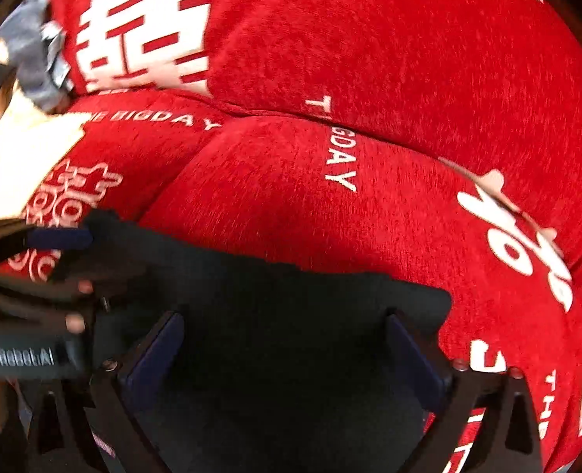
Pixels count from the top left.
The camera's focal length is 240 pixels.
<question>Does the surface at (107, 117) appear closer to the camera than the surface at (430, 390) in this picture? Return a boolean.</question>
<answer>false</answer>
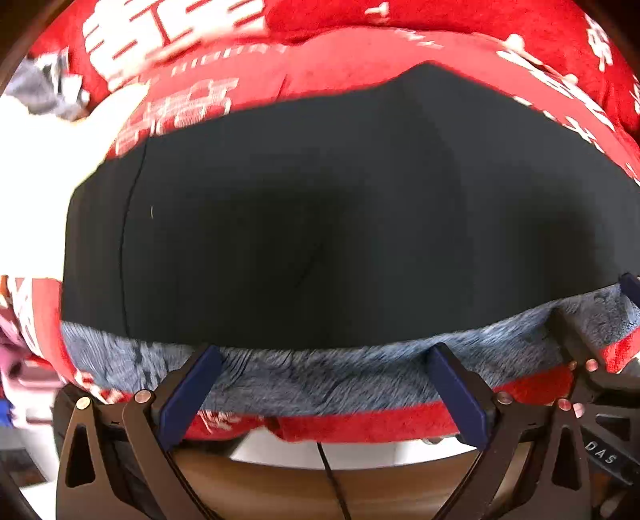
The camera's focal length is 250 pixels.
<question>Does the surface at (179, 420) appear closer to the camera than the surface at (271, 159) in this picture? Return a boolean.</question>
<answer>true</answer>
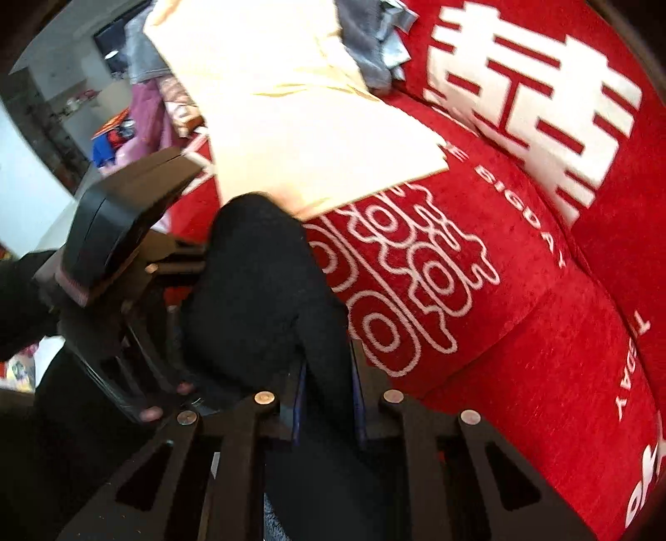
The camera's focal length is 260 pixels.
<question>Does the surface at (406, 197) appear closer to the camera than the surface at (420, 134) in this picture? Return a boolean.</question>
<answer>true</answer>
